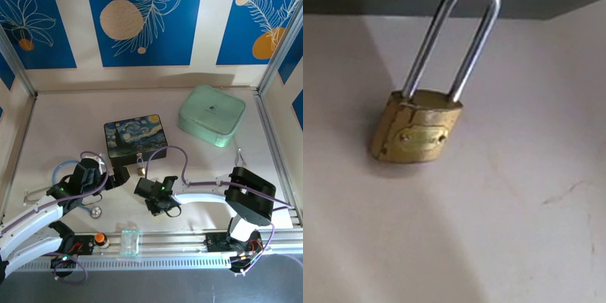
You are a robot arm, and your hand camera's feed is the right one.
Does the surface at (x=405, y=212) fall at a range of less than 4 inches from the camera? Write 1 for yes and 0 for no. 0
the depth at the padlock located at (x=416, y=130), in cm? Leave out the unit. 21.0
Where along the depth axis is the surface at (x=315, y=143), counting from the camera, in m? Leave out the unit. 0.205
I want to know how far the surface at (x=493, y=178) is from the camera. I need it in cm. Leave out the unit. 26.5
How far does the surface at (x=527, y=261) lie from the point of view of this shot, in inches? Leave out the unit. 10.8
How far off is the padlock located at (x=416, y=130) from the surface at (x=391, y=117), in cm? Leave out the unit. 1.1
